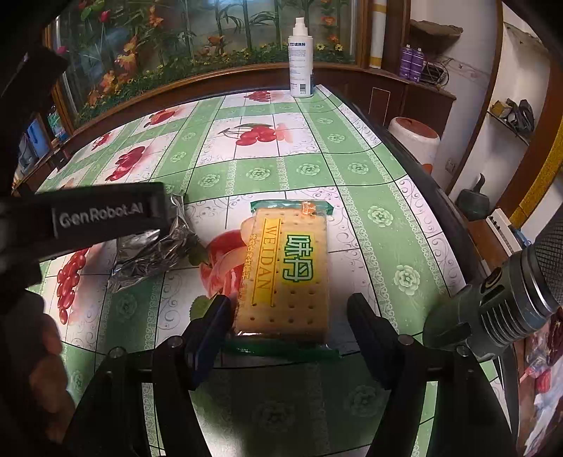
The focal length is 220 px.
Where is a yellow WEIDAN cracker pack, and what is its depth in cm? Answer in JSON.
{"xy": [285, 270], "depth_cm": 12.4}
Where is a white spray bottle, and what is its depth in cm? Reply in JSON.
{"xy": [300, 59], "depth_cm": 28.5}
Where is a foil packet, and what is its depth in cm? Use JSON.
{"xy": [154, 253], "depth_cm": 12.3}
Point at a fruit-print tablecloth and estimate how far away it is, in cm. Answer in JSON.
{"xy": [310, 168], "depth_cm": 20.1}
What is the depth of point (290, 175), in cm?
19.5
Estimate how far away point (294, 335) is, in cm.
10.3
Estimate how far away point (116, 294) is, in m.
0.12
